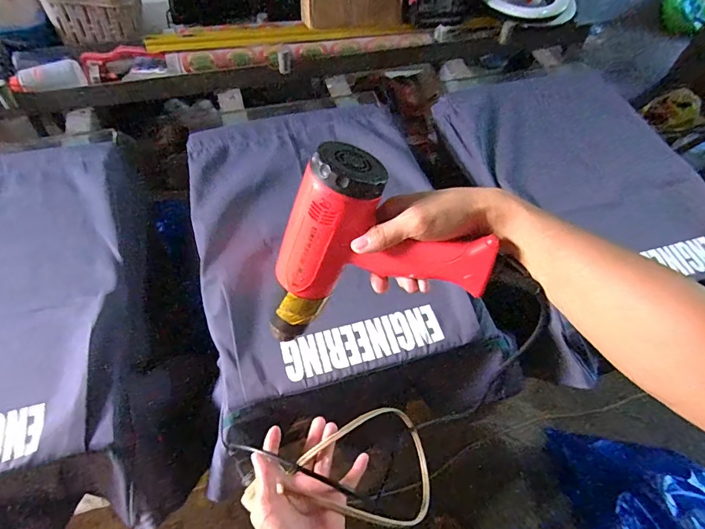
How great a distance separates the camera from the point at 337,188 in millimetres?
355

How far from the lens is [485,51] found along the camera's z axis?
105.5cm

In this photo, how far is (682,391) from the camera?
29.8cm

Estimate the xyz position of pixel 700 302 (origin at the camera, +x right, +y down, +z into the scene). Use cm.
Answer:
(24.9, 2.7, 30.1)

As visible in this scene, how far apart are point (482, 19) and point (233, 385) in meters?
0.994

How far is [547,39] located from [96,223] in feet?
3.849

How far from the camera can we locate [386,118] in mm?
924

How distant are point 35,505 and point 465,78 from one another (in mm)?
1221

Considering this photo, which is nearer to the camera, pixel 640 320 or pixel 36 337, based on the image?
pixel 640 320

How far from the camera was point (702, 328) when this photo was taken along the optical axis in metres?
0.295

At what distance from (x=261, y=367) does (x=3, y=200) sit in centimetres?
57.1

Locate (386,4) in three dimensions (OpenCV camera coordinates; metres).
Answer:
(0.080, -0.612, 0.986)

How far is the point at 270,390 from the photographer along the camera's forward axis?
576 millimetres

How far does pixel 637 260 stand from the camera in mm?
324

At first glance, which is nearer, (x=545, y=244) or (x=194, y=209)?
(x=545, y=244)

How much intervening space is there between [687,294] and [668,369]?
0.056m

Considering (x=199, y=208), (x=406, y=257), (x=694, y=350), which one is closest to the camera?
(x=694, y=350)

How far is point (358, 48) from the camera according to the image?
101.3 cm

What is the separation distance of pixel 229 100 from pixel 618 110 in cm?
83.5

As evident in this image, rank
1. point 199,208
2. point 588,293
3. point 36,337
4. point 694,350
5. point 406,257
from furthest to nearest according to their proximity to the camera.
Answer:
1. point 199,208
2. point 36,337
3. point 406,257
4. point 588,293
5. point 694,350

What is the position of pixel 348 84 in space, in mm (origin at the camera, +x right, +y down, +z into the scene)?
(-10, -430, 1005)

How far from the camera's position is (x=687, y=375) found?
0.292 meters

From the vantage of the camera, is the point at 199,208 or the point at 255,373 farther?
the point at 199,208
